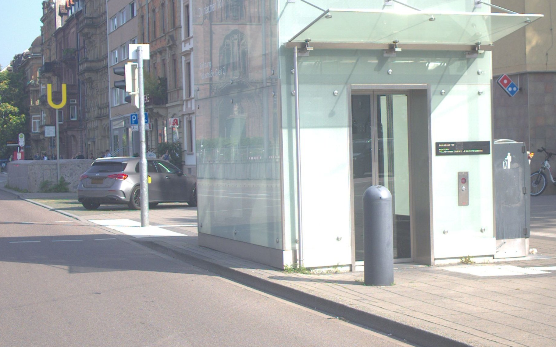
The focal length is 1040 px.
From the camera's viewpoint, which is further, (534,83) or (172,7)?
(172,7)

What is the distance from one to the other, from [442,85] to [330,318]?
3.97 meters

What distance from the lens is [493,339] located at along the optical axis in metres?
8.13

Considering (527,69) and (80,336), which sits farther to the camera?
(527,69)

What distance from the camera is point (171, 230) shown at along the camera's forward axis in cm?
2096

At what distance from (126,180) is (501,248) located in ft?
53.6

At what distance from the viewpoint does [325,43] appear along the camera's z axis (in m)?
11.5

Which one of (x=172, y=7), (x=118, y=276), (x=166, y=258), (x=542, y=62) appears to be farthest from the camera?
(x=172, y=7)

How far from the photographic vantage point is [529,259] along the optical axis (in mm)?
13281

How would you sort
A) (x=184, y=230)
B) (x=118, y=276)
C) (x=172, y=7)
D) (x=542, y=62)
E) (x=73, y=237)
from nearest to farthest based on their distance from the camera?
(x=118, y=276) < (x=73, y=237) < (x=184, y=230) < (x=542, y=62) < (x=172, y=7)

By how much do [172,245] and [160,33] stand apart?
57.3 meters

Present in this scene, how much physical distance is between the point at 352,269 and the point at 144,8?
69.0 m

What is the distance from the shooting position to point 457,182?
41.2 ft

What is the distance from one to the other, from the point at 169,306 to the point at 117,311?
546mm

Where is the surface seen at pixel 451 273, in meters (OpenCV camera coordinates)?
(2.09, 1.20, 12.58)

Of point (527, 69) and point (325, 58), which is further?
point (527, 69)

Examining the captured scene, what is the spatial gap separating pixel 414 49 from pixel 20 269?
20.1 feet

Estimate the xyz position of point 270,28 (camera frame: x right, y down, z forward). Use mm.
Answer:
(-90, -1678, 12155)

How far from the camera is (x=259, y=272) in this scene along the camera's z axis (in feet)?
41.5

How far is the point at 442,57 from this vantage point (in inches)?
483

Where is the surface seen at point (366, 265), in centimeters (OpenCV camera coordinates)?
(103, 107, 1221)

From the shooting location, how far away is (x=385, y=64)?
1218cm

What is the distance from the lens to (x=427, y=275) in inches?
494
